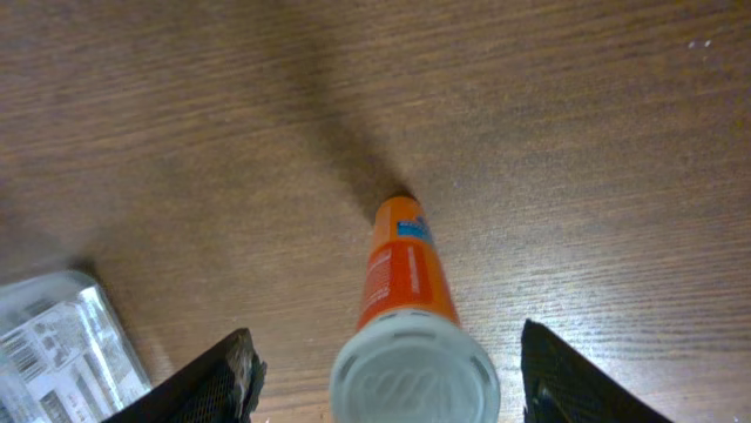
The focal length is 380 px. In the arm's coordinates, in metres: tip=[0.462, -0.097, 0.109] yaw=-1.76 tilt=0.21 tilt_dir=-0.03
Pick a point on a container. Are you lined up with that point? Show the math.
Container: at (413, 374)
Where the gripper would land: (371, 350)
Offset right in the picture ≈ 0.009 m
Offset up in the picture ≈ 0.008 m (as if seen from straight overhead; perspective puts the point's pixel below the landing spot)
Picture right, in the arm's axes = (cos(yaw), sin(yaw)) = (cos(-1.76), sin(-1.76)) = (-0.188, -0.982)
Picture up, in the arm's axes = (-sin(yaw), cos(yaw)) = (0.982, -0.188)
Move = offset right × picture right + offset up × picture up = 0.009 × (-0.188, -0.982) + 0.008 × (0.982, -0.188) = (0.006, -0.010) m
Target = tip + move = (0.462, -0.097) + (0.006, -0.010) = (0.468, -0.107) m
Length of the move = √(0.006² + (-0.010)²) = 0.012 m
Lined up (within 0.02 m)? 0.012 < 0.02, so yes
